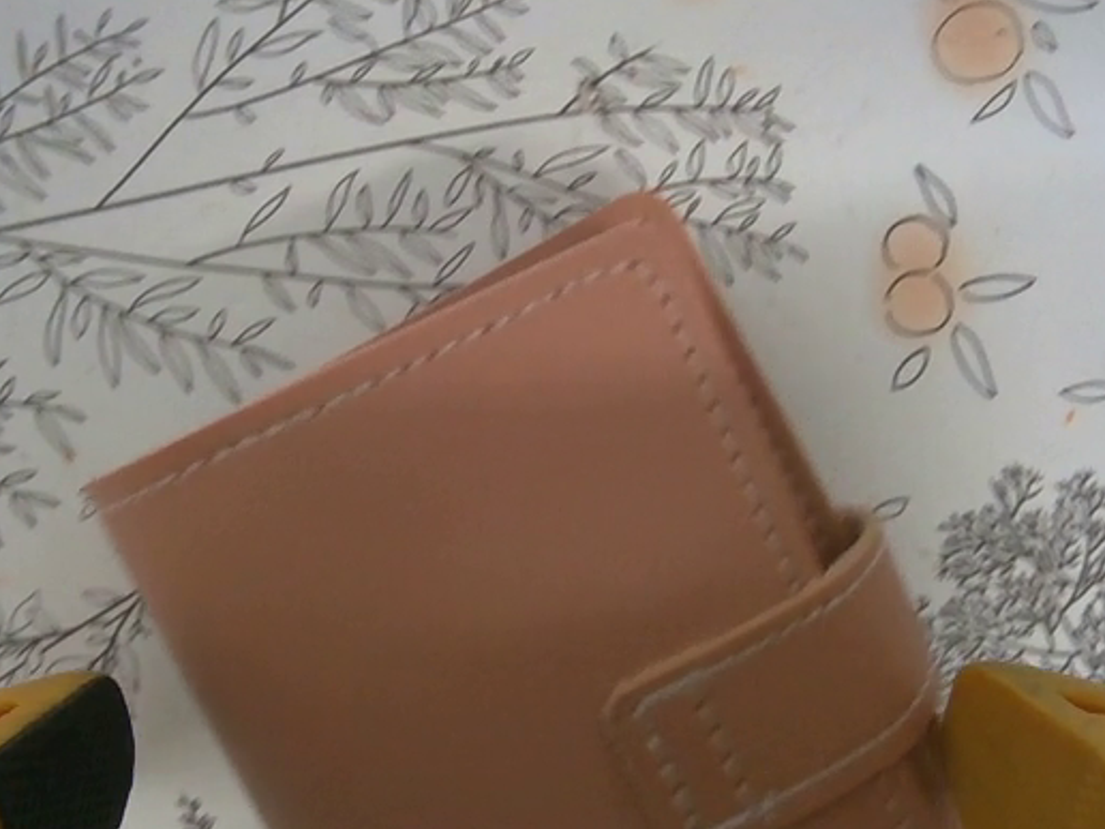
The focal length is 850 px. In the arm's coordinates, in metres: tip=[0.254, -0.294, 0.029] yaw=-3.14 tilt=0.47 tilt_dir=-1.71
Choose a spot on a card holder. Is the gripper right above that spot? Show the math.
Card holder: at (480, 611)
Going straight down, the gripper lands at: (532, 710)
Error right in the picture ≈ -0.005 m
Error up in the picture ≈ 0.012 m
Picture right, in the arm's axes = (cos(yaw), sin(yaw)) = (cos(-3.14), sin(-3.14)) = (-1.000, -0.002)
Picture up, in the arm's axes = (-sin(yaw), cos(yaw)) = (0.002, -1.000)
Move = error right * picture right + error up * picture up = -0.005 * (-1.000, -0.002) + 0.012 * (0.002, -1.000) = (0.005, -0.012) m
Target = tip + move = (0.254, -0.294) + (0.005, -0.012) = (0.259, -0.306) m
Distance to move = sqrt(0.005^2 + (-0.012)^2) = 0.013 m
Lined up (within 0.02 m)? 0.013 < 0.02, so yes
